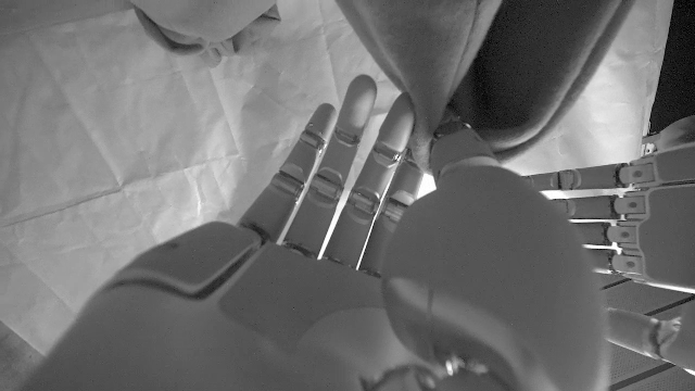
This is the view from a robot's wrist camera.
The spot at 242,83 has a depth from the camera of 49 centimetres.
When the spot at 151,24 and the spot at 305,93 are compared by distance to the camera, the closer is the spot at 151,24.
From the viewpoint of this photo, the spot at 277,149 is 50 centimetres away.
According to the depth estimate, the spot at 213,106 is 49 centimetres from the camera.
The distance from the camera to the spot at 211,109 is 49 centimetres.
